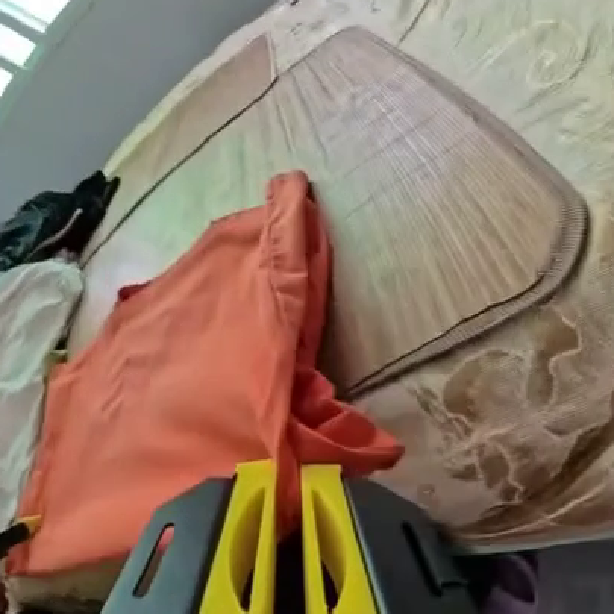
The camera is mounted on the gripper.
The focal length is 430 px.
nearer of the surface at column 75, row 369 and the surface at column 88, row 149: the surface at column 75, row 369
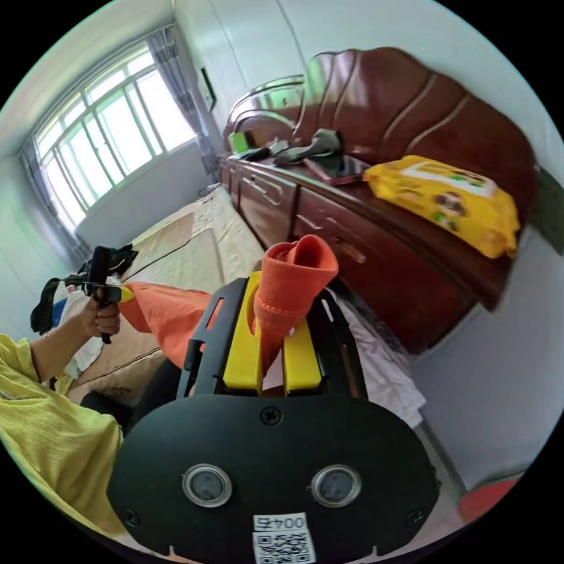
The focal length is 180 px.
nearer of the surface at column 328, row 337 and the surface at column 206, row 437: the surface at column 206, row 437
